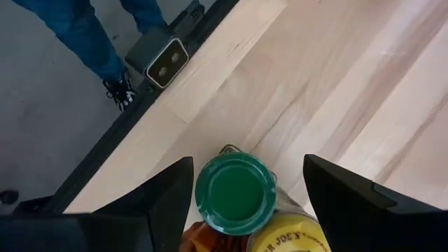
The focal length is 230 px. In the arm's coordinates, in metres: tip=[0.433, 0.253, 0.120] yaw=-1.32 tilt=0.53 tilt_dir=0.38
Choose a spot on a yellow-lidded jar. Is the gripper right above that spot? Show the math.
Yellow-lidded jar: at (297, 237)
Spot straight below the gripper: (246, 165)
Offset right in the image ≈ 0.026 m
Offset up in the image ≈ -0.037 m
Image right, in the arm's axes = (cos(yaw), sin(yaw)) = (cos(-1.32), sin(-1.32)) = (0.248, -0.969)
Image up, in the arm's axes = (-sin(yaw), cos(yaw)) = (0.969, 0.248)
Move = offset right · image right + offset up · image up = 0.026 · (0.248, -0.969) + (-0.037) · (0.969, 0.248) = (-0.029, -0.034) m
Goal = tip + move = (0.433, 0.253) + (-0.029, -0.034) = (0.404, 0.219) m
Length of the move = √((-0.029)² + (-0.034)²) = 0.045 m
Lined up (within 0.02 m)? 0.045 ≥ 0.02, so no
